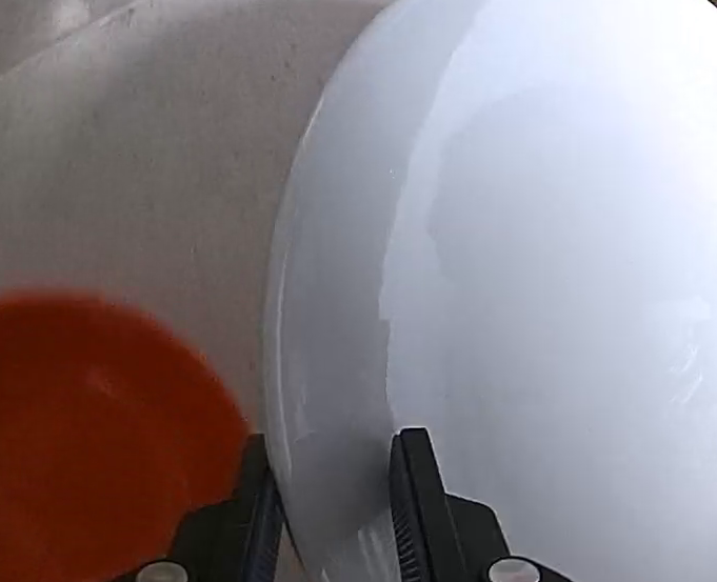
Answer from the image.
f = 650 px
Query: Let me know the depth of point x=693, y=148. (Unit: mm) Tell me briefly.
Result: About 186 mm.
Query: Which one's further back, point x=143, y=79 or point x=318, y=138? Answer in a sentence.
Result: Point x=143, y=79, it's more distant.
Query: How far does point x=231, y=197 lie from the point of view of this shot (mm)? Answer in a sentence.
Result: The camera is 254 mm from point x=231, y=197.
Query: Is point x=571, y=561 in excess of 80 mm from the lens?
Result: yes
Query: What's the camera's distance to point x=592, y=421 (mm)? Answer in a sentence.
Result: The depth is 168 mm.
